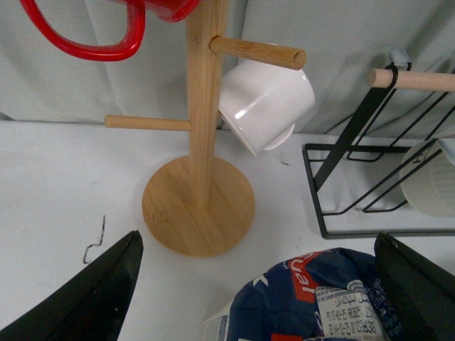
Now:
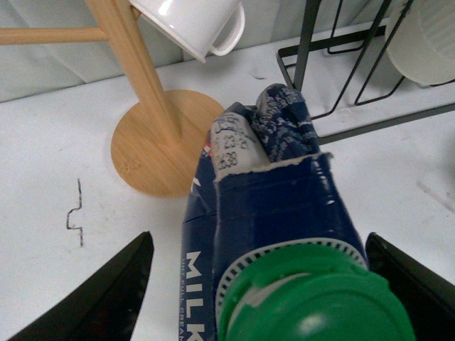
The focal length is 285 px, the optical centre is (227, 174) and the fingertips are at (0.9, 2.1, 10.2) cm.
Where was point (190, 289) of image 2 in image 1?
out of view
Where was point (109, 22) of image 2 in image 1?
[201, 121]
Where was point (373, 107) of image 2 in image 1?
[377, 216]
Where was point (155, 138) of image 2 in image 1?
[184, 196]
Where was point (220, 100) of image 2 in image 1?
[248, 176]
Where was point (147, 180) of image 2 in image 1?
[170, 234]
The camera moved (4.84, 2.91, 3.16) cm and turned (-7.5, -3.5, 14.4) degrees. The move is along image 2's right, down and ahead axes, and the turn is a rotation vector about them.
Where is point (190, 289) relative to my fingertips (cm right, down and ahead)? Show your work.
In image 1: out of view, so can't triangulate
Depth by eye ~ 12.5 cm
Right of the camera = (x - centre x) * depth / focal length = (190 - 227) * 12.5 / 285 = -1.6 cm
Down from the camera = (y - centre y) * depth / focal length = (289 - 174) * 12.5 / 285 = 5.0 cm
From the fingertips = (right, down, depth) - fingertips = (-1.6, 5.0, 12.5) - (0.9, 2.1, 10.2) = (-2.5, 2.9, 2.3) cm
Between the fingers? no
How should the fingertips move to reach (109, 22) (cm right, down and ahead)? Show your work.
In image 1: (201, 121)
Lens distortion: small
With the camera's turn undone = (201, 121) rotated by (7.5, 3.5, -14.4) degrees = (200, 88)
Disparity in x = 200 - 109 = 91 px
Pixels from centre = 200 - 227 = -27 px
Depth = (focal length * move right - pixels from centre * move ahead) / disparity = (285 * 4.84 - (-27) * 3.16) / 91 = (1379.4 - (-85.32)) / 91 = 1464.72 / 91 = 16.1 cm
Right of the camera ~ -6.8 cm
Down from the camera ~ -8.7 cm
From the fingertips = (right, down, depth) - fingertips = (-6.8, -8.7, 16.1) - (0.9, 2.1, 10.2) = (-7.7, -10.8, 5.9) cm
Between the fingers? no
